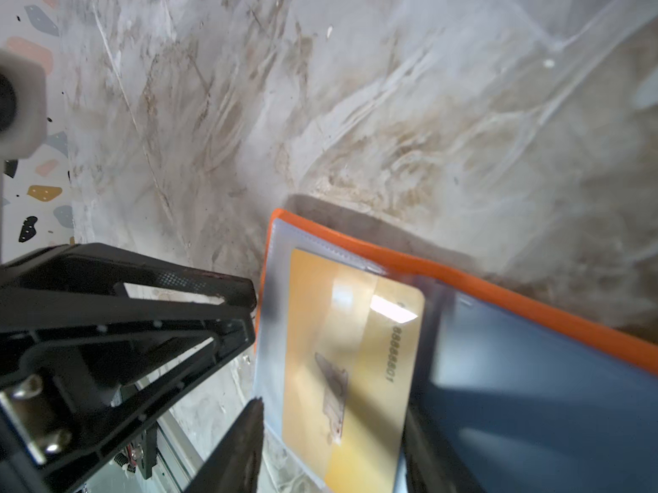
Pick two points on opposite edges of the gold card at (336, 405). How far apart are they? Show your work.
True size ≈ 8.2 cm
Edges: (324, 480), (359, 269)
Size in pixels = √((359 - 324)² + (480 - 269)²) = 214 px
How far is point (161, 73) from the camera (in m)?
0.204
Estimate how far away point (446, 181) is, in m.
0.087
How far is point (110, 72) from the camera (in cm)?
27.2
